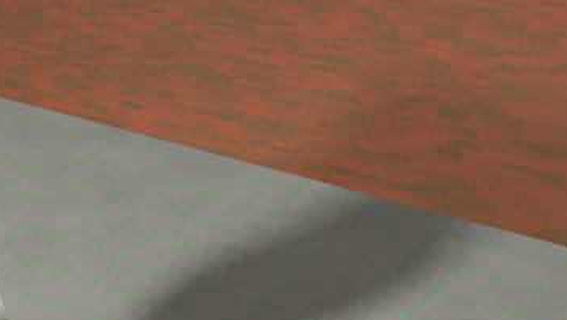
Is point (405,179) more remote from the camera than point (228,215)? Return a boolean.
true
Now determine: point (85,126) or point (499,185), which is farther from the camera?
point (499,185)
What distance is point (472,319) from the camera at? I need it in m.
0.90
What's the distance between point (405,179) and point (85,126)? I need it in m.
1.38
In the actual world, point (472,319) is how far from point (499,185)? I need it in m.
1.60
